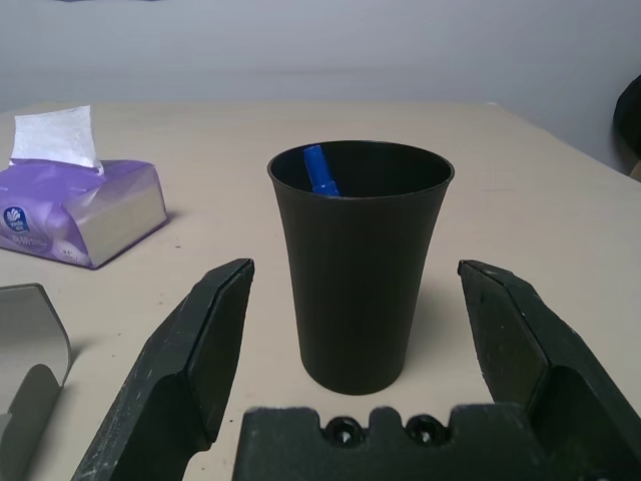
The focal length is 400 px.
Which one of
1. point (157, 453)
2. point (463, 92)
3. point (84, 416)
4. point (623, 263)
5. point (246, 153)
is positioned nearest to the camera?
point (157, 453)

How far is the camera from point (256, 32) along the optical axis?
1302mm

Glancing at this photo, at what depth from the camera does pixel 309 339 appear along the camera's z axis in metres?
0.213

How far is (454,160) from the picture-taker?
59.1 centimetres

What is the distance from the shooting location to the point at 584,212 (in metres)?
0.425

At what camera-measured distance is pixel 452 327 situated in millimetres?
266

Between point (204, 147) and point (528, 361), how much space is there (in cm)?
64.4

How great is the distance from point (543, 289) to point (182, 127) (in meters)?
0.711

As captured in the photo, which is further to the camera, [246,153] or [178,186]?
[246,153]

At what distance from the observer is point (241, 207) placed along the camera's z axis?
0.441 m

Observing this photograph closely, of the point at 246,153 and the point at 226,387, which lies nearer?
the point at 226,387

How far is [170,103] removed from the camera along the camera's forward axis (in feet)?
3.483

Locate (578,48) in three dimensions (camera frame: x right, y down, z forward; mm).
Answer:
(841, -603, 1296)

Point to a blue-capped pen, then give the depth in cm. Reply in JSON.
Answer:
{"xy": [317, 170], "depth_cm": 18.0}

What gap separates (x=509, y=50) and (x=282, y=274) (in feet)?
4.381

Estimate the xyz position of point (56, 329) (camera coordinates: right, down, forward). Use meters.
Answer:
(-0.151, 0.054, 0.229)

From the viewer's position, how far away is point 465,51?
4.285ft
